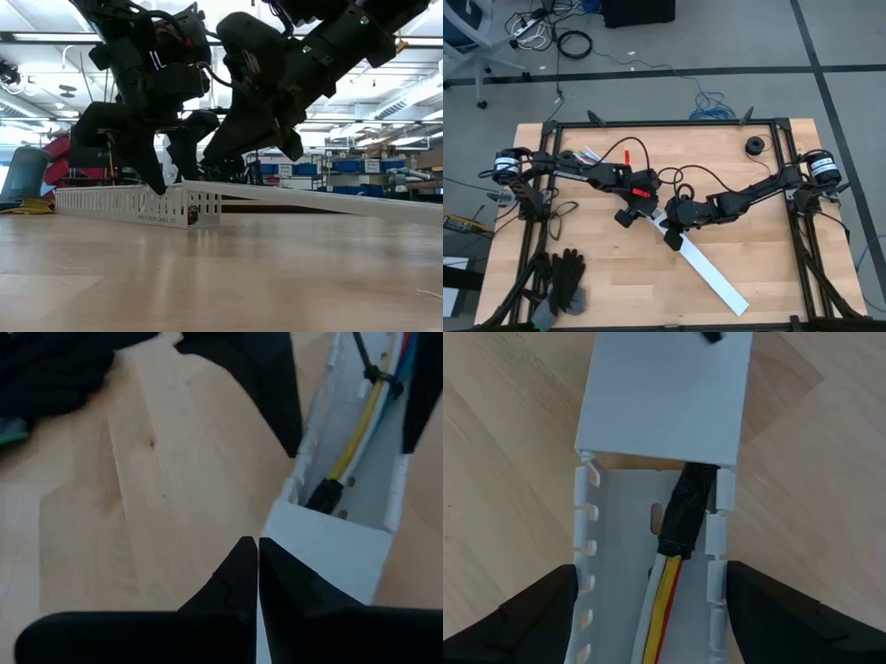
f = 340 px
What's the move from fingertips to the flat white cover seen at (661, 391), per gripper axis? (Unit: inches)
0.1 in right / 2.2 in up / 0.5 in forward.
